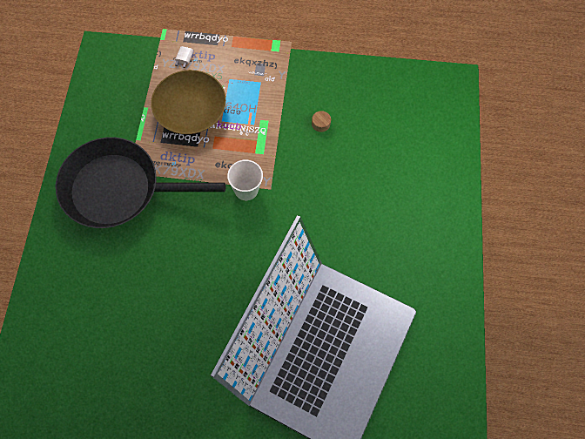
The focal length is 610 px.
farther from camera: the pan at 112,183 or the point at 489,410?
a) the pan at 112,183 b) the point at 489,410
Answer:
b
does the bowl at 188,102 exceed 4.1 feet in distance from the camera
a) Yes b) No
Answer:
a
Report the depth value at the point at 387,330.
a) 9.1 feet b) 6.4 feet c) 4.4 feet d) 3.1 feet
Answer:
c
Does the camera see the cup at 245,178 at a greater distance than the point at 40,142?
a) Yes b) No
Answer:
b
